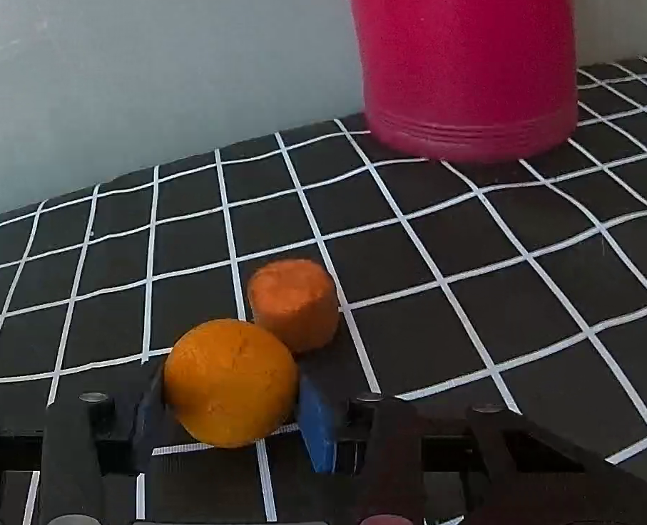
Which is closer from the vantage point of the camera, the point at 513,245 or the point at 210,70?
the point at 513,245

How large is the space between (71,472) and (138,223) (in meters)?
0.216

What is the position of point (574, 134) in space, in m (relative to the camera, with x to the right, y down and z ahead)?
(0.147, -0.071, 0.277)

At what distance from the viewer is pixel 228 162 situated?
30.8 cm

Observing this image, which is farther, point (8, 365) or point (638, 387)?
point (8, 365)

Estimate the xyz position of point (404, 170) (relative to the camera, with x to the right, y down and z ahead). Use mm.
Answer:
(42, -46, 269)

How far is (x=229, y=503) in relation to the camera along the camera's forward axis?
0.141 meters

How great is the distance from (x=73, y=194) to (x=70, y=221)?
37 mm

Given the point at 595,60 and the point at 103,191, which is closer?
the point at 103,191

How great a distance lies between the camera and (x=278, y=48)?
0.318 m

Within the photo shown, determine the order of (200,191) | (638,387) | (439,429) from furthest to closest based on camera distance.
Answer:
(200,191) → (638,387) → (439,429)

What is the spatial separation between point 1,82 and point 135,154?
10.5 centimetres

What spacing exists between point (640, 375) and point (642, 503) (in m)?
0.105

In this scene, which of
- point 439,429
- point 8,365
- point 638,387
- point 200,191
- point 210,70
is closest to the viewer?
point 439,429

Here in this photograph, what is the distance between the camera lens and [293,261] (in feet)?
0.619

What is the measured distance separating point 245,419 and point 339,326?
0.069 m

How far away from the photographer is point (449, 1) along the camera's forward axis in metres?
0.227

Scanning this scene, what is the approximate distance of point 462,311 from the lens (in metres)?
0.188

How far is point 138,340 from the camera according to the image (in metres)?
0.199

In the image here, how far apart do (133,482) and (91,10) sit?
270 millimetres

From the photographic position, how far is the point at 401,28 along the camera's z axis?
0.813 feet

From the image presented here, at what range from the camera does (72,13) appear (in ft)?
0.899

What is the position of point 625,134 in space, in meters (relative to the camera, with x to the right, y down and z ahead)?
(0.180, -0.071, 0.269)
